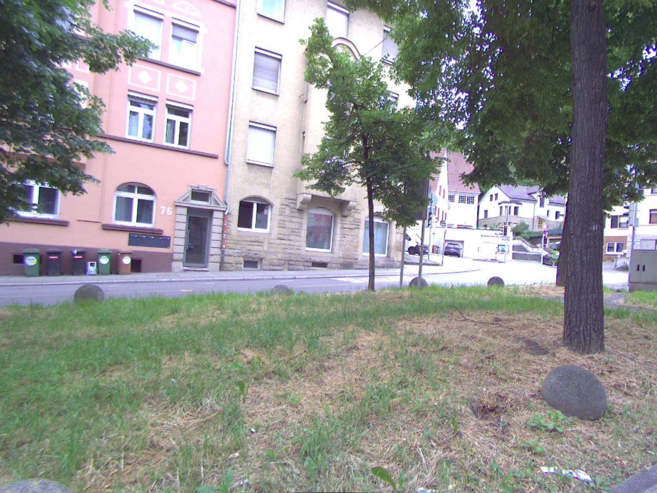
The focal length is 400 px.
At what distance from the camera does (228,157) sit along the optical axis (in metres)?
17.8

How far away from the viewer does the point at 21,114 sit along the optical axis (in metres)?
6.28

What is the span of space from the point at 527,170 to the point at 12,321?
316 inches

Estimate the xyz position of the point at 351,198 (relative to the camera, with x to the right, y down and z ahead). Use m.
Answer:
(1.13, -2.26, 19.96)

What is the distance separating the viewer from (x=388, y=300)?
762 cm

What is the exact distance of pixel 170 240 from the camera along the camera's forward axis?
16.7 metres

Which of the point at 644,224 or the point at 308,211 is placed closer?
the point at 308,211

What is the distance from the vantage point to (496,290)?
944 centimetres

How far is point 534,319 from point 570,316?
136cm

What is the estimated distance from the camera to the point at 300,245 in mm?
19544

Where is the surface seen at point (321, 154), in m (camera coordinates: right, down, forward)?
(-0.15, -1.84, 8.43)

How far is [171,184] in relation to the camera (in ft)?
54.8

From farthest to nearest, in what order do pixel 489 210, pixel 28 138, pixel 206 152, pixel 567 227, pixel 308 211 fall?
1. pixel 489 210
2. pixel 308 211
3. pixel 206 152
4. pixel 28 138
5. pixel 567 227

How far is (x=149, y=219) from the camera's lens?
54.1 ft

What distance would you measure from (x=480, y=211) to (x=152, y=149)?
70787mm

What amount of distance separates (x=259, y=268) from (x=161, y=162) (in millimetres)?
5800

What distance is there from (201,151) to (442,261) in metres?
16.6

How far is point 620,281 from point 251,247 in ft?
51.0

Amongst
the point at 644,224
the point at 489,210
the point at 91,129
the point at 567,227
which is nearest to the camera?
the point at 567,227

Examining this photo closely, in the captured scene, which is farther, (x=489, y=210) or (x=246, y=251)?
(x=489, y=210)

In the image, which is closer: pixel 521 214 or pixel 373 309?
pixel 373 309

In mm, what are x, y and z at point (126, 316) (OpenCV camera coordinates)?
(-2797, 926, 5654)

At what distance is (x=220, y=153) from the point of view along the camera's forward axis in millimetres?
17608
